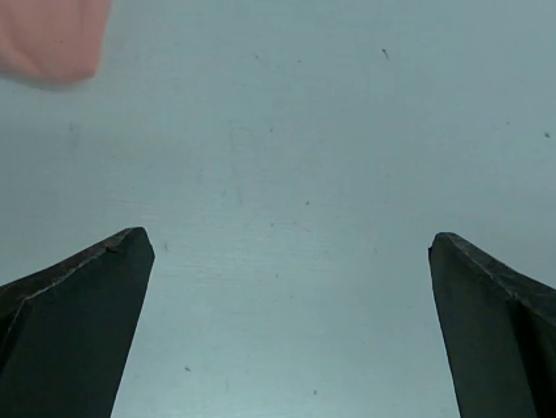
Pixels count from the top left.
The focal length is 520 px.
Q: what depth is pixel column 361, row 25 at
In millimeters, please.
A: 450
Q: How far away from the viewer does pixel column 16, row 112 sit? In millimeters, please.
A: 332
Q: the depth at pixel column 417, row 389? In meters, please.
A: 0.408
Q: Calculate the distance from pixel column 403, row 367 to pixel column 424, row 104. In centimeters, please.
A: 22.9
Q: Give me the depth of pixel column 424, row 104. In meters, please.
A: 0.462
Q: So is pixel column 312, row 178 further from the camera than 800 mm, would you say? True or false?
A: False.
